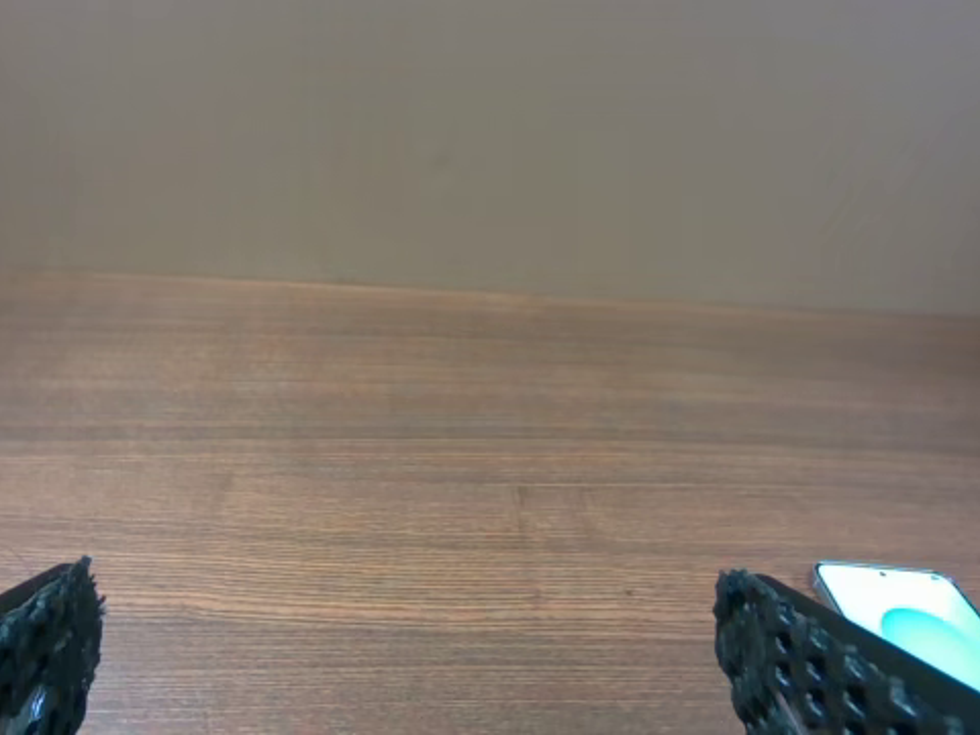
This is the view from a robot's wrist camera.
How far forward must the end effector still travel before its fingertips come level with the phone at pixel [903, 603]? 16.5 cm
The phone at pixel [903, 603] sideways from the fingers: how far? right by 23.3 cm
